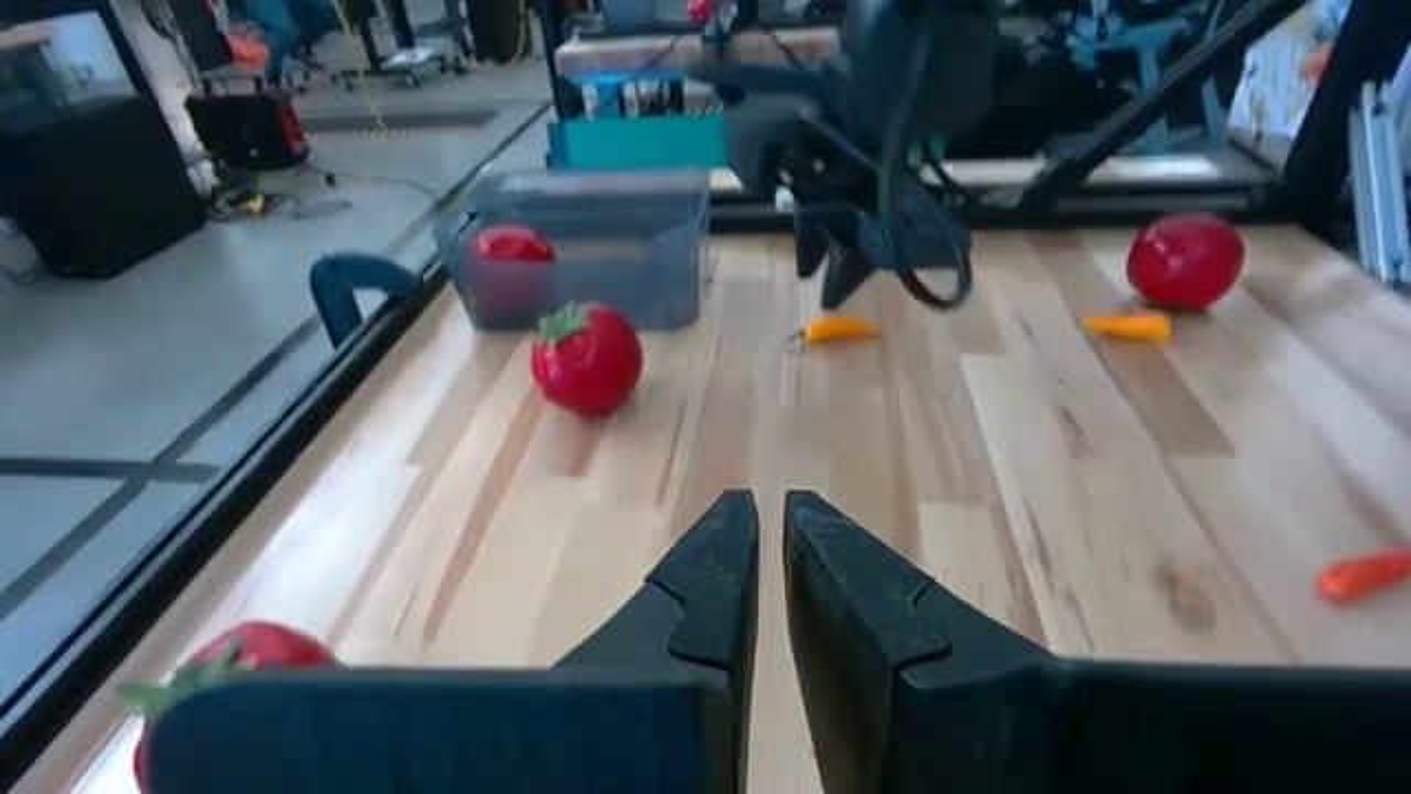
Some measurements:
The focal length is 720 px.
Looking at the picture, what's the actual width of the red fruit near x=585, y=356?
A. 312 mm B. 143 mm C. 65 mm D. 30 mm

C.

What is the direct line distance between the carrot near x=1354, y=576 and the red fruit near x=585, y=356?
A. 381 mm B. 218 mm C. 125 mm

A.

